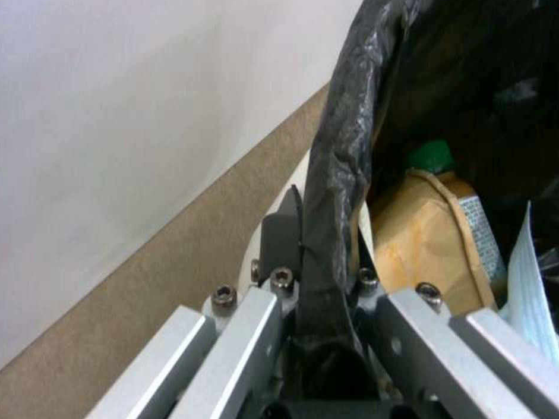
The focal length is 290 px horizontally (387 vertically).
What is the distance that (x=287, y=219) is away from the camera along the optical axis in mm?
122

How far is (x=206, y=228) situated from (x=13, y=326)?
0.279 metres

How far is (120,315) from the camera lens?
0.459 m

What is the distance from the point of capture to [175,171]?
0.454 m

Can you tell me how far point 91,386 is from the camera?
425mm

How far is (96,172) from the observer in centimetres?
34.9

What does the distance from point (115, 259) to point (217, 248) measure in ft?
0.528

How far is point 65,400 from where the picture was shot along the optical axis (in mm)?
414

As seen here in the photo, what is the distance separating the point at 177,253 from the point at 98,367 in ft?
0.556

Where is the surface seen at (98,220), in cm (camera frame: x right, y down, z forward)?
(-24.7, 1.1, 39.3)

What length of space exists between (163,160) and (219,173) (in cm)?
13.7

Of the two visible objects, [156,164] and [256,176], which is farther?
[256,176]

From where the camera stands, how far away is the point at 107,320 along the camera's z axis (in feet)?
1.487

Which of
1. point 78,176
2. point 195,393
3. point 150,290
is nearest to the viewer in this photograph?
point 195,393

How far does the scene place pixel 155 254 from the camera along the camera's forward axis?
0.495 metres

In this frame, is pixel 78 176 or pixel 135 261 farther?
pixel 135 261

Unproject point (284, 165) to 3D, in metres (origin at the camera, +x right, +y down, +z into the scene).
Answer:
(0.010, -0.068, 0.597)

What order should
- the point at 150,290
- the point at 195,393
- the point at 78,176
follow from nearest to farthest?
the point at 195,393 < the point at 78,176 < the point at 150,290

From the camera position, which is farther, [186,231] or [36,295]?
[186,231]

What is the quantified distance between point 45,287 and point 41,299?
0.018m

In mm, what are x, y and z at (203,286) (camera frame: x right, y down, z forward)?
(-130, 99, 498)

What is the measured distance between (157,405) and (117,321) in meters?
0.460

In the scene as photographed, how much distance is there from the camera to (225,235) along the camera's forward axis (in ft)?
1.736
